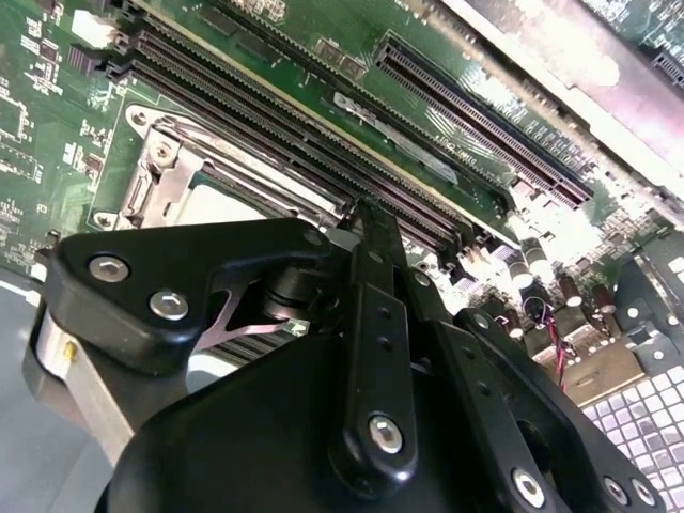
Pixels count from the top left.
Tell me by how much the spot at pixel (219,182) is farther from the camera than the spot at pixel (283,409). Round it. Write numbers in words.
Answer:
Nine centimetres.
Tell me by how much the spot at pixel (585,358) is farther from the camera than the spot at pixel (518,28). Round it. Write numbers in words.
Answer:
Thirteen centimetres.
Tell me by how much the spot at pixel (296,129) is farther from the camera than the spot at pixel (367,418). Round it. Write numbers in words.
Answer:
Eight centimetres.
